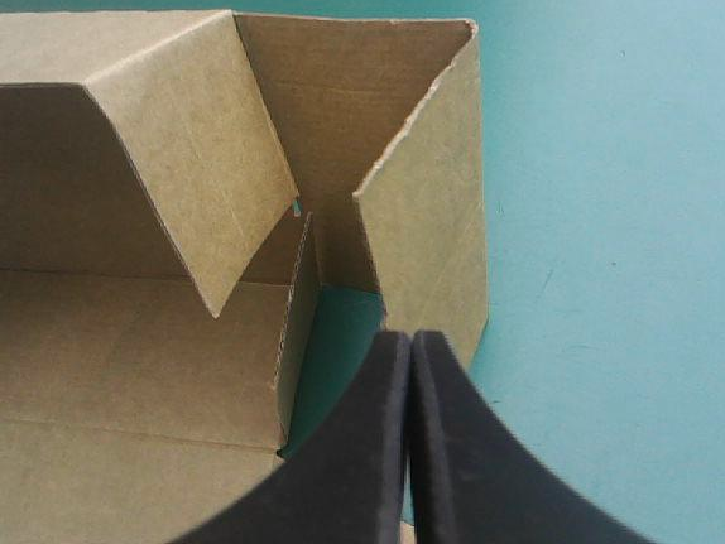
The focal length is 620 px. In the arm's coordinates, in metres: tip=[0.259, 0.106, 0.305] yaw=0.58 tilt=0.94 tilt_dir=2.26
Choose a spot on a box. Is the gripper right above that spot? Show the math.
Box: at (206, 165)
Going straight down, the gripper lands at: (467, 521)
Offset right in the picture ≈ -0.089 m
Offset up in the picture ≈ 0.106 m
Picture right, in the arm's axes = (cos(yaw), sin(yaw)) = (cos(0.58), sin(0.58)) = (0.836, 0.548)
Picture up, in the arm's axes = (-sin(yaw), cos(yaw)) = (-0.548, 0.836)
Move = offset right × picture right + offset up × picture up = -0.089 × (0.836, 0.548) + 0.106 × (-0.548, 0.836) = (-0.132, 0.040) m
Target = tip + move = (0.259, 0.106) + (-0.132, 0.040) = (0.127, 0.146) m
Length of the move = √((-0.132)² + 0.040²) = 0.138 m
Lined up (within 0.02 m)? 0.138 ≥ 0.02, so no
